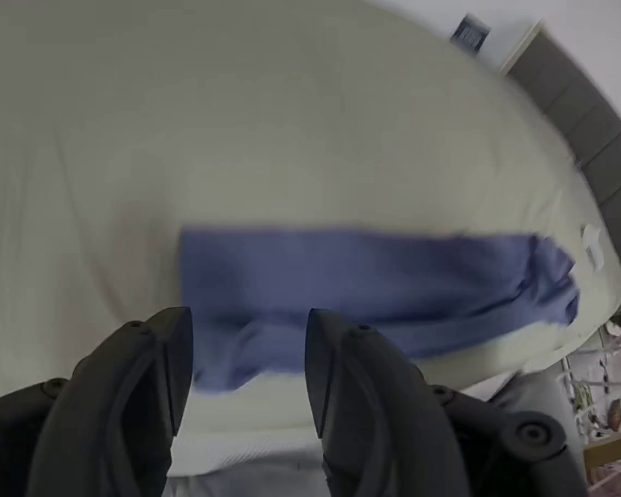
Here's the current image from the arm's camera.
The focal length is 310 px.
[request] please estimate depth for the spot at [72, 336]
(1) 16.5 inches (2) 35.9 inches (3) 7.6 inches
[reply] 3
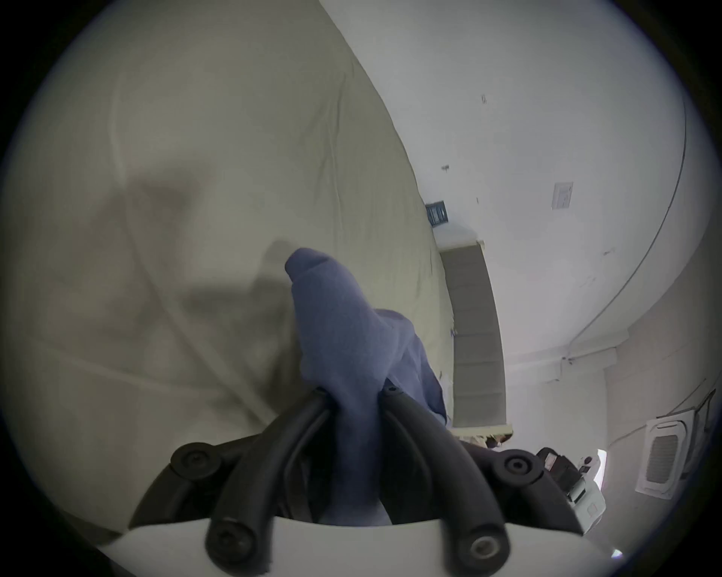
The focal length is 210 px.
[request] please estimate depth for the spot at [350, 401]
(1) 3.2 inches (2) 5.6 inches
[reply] 1
